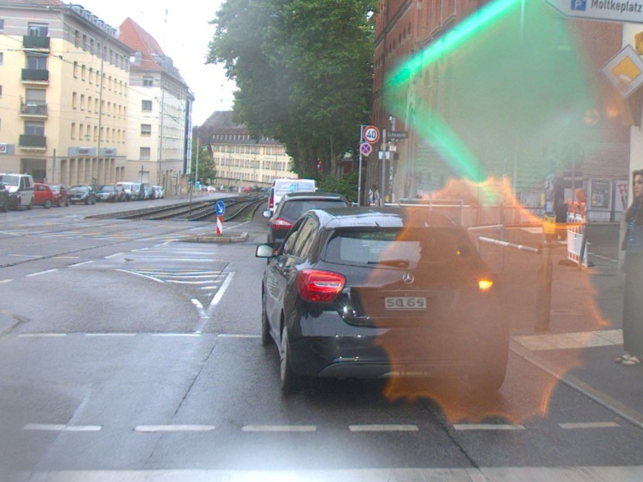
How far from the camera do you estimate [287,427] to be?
752 cm

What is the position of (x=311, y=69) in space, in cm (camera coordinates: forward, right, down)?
(5937, -54, -927)

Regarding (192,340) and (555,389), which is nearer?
(555,389)

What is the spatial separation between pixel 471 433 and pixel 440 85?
1396 inches

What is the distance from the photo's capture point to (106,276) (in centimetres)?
1858

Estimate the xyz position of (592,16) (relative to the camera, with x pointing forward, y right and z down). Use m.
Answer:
(11.27, 2.99, -2.36)

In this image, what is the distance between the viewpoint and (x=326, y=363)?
7.52 meters

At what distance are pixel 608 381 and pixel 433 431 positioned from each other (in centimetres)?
199

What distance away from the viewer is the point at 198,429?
281 inches

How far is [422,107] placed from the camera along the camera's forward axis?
4773cm

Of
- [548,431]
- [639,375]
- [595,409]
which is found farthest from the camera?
[639,375]

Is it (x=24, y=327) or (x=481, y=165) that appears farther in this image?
(x=481, y=165)

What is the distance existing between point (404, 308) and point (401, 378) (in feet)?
1.55

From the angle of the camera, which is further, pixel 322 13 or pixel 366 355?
pixel 322 13

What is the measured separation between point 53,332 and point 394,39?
210 feet

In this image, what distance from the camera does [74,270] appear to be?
19.9 meters

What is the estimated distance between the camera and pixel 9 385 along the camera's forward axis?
8655 millimetres

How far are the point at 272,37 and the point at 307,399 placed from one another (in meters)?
54.2

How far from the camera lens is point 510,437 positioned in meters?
7.47

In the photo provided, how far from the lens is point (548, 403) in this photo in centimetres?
792

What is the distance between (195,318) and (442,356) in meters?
5.98

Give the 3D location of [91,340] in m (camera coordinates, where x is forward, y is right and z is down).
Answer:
(10.97, -2.34, 0.96)

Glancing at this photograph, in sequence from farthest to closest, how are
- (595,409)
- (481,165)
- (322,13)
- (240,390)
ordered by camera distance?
1. (322,13)
2. (481,165)
3. (240,390)
4. (595,409)
